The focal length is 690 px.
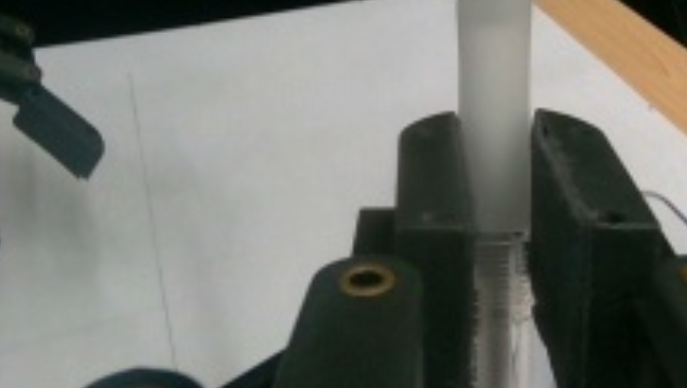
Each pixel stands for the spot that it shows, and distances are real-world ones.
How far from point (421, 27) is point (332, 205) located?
190mm

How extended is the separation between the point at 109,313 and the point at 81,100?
0.549 ft

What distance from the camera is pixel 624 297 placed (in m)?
0.074

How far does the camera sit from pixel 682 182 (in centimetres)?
35.5

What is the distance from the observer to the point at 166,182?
0.374 meters

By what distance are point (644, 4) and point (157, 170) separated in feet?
4.137

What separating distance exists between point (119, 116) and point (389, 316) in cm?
37.9

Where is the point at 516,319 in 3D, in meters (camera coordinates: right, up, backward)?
(0.023, -0.017, -0.090)

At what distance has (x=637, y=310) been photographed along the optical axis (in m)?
0.073

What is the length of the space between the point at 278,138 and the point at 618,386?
1.088 ft

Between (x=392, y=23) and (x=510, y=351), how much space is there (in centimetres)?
42.3

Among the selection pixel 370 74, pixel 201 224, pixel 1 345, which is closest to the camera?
pixel 1 345

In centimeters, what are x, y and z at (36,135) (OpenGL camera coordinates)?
(-13.0, 2.6, -31.3)

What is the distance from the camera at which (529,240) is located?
9.2cm

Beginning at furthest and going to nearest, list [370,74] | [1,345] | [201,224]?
[370,74]
[201,224]
[1,345]

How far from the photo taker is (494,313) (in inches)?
3.55

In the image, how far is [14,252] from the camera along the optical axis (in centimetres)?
34.2

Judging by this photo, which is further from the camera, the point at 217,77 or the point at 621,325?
the point at 217,77

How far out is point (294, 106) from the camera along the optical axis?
41.9cm

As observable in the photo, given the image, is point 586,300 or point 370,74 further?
point 370,74

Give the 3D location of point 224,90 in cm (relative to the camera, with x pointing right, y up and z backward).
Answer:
(-7.2, 6.4, -43.4)

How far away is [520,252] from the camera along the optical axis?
9.1 cm

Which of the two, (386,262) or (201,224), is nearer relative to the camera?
(386,262)
